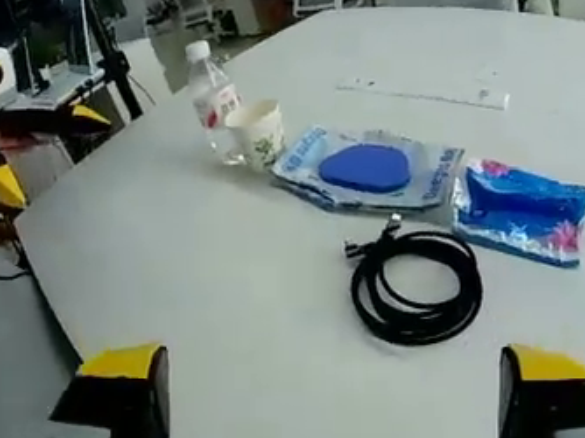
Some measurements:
Measured from the camera, the blue pouch at <522, 207> is 29.8 centimetres away.
The distance from the camera to the paper cup at <256, 134> is 43.4 centimetres.
The range from the camera to the red label at <214, 102> is 44.9 centimetres.
